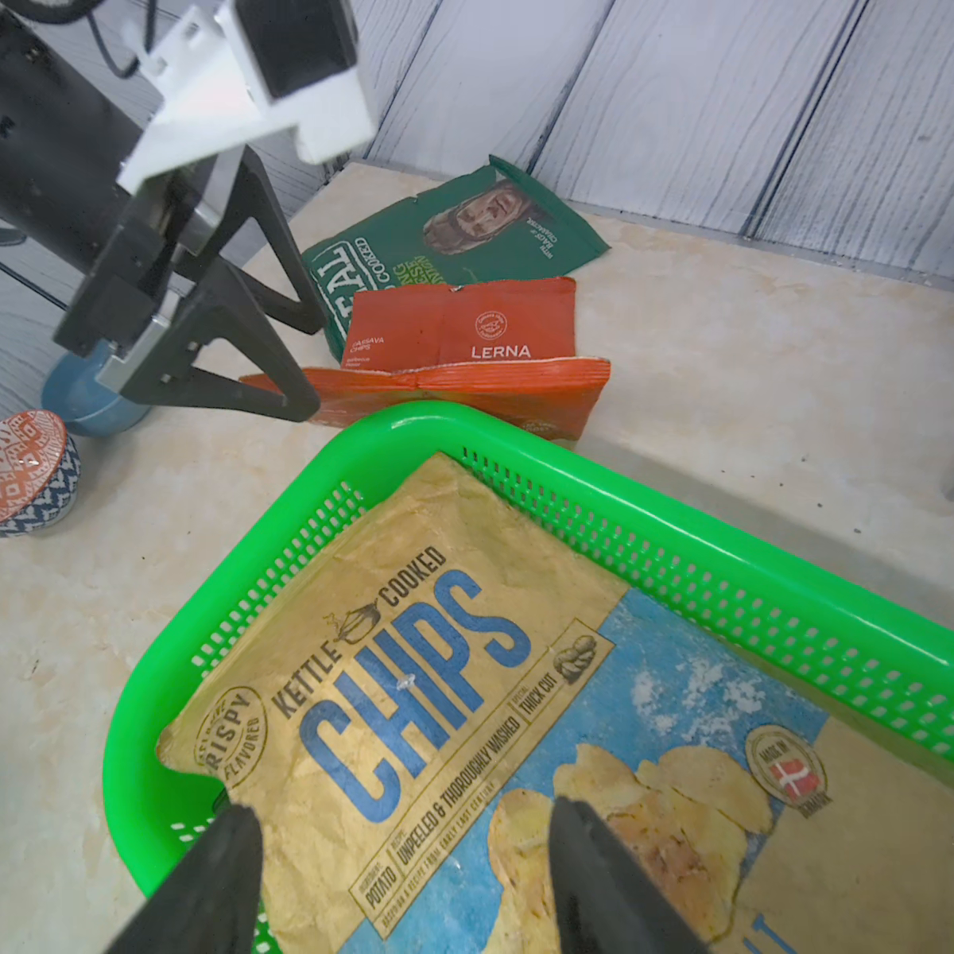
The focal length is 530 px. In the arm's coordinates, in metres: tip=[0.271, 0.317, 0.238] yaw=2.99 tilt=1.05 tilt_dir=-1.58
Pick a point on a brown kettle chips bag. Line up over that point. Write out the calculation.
Brown kettle chips bag: at (455, 677)
Going straight down, the gripper lands at: (492, 848)
Offset right in the picture: about -0.011 m
Offset up in the picture: about 0.061 m
Picture right, in the arm's axes = (cos(yaw), sin(yaw)) = (cos(2.99), sin(2.99)) = (-0.989, 0.151)
Picture up, in the arm's axes = (-sin(yaw), cos(yaw)) = (-0.151, -0.989)
Move = offset right * picture right + offset up * picture up = -0.011 * (-0.989, 0.151) + 0.061 * (-0.151, -0.989) = (0.002, -0.062) m
Goal = tip + move = (0.271, 0.317) + (0.002, -0.062) = (0.273, 0.255) m
Distance to move = sqrt(0.002^2 + (-0.062)^2) = 0.062 m
Lined up before moving (within 0.02 m)? 0.062 >= 0.02, so no
